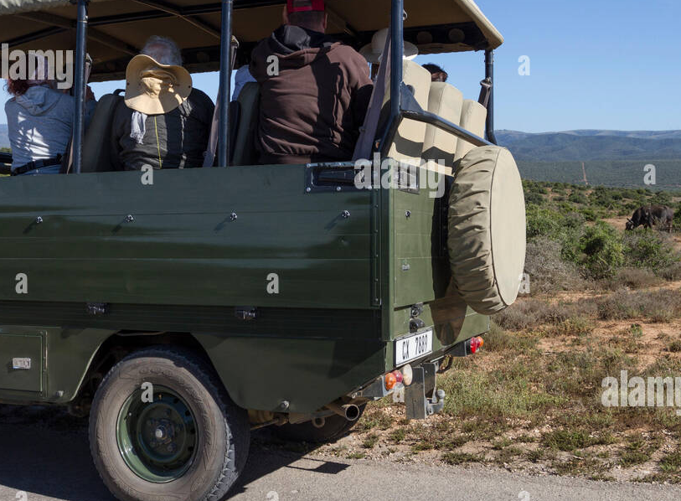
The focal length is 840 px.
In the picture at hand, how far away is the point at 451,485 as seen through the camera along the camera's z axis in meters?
5.44

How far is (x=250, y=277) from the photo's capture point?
181 inches

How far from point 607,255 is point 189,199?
12951 millimetres

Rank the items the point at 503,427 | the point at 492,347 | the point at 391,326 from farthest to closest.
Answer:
the point at 492,347 > the point at 503,427 > the point at 391,326

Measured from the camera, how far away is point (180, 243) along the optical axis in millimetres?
4781

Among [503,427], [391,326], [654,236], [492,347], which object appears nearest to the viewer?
[391,326]

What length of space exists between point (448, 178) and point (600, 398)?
10.4ft

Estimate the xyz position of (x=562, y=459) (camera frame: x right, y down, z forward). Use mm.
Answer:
(1567, 1475, 5895)

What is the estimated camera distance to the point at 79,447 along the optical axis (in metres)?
6.62

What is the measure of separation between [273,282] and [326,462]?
81.0 inches

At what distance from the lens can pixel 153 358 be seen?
494 cm

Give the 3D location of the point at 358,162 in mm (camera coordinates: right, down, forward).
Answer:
(91, -450, 4301)

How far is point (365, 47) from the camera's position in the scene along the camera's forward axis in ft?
22.2

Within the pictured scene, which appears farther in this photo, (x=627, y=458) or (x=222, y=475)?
(x=627, y=458)

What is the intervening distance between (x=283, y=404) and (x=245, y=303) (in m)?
0.58

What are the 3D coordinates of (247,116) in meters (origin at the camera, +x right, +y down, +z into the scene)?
(-0.56, -0.81, 5.07)

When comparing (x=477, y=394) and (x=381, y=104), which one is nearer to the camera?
(x=381, y=104)

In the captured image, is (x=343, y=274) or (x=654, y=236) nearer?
(x=343, y=274)

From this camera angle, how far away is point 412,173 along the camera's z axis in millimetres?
4567

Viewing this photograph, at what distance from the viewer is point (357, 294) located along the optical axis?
4.33m

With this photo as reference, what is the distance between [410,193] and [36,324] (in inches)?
98.3

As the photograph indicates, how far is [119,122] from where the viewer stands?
537 centimetres

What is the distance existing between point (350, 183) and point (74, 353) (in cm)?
209
